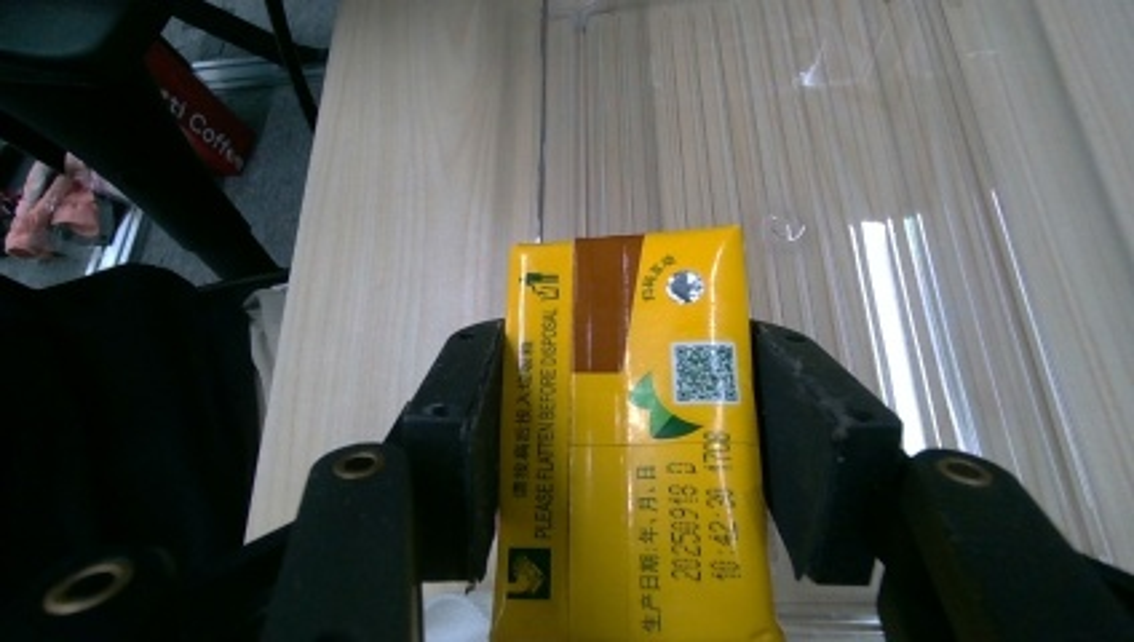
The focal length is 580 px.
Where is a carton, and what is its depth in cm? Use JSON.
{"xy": [629, 442], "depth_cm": 7.1}
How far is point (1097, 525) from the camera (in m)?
0.169
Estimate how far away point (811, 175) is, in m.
0.226
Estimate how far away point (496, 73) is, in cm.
26.9
